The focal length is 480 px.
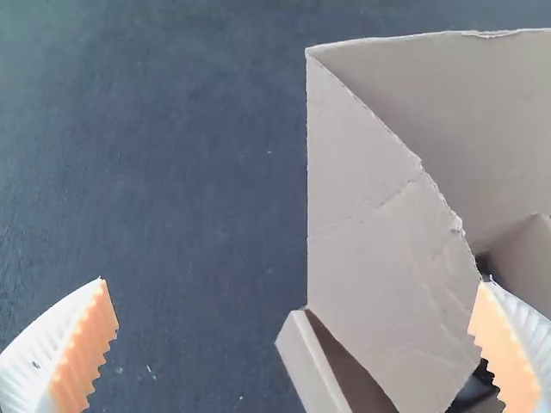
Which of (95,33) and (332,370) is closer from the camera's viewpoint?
(332,370)

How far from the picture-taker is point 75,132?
1.120 ft

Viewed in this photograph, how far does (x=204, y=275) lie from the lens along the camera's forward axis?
0.307 metres

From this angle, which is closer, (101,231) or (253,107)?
(101,231)

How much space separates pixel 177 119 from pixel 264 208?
0.104m

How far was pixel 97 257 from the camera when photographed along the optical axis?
30.0cm

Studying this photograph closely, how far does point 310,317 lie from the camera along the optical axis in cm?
21.5

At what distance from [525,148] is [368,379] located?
0.474 feet

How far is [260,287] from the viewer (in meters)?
0.309

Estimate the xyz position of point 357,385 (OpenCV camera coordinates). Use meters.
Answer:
(0.028, 0.078, 0.205)

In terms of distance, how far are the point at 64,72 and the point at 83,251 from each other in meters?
0.182

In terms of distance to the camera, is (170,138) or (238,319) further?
(170,138)

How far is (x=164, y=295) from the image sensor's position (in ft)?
0.972

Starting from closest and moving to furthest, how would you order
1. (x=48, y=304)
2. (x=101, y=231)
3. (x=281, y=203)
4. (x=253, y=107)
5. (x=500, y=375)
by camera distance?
1. (x=500, y=375)
2. (x=48, y=304)
3. (x=101, y=231)
4. (x=281, y=203)
5. (x=253, y=107)

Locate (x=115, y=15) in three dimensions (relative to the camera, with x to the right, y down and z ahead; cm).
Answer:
(-18.3, -20.2, 40.9)

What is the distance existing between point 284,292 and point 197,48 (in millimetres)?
234

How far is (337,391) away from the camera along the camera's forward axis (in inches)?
7.94

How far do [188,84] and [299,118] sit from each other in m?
0.098

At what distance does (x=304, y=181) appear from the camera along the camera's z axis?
35.0 centimetres

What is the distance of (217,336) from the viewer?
29.0cm

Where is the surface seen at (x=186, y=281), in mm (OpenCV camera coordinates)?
(-72, 44, 303)

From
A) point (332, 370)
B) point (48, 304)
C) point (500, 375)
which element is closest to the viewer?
point (500, 375)

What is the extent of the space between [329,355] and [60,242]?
20.9cm
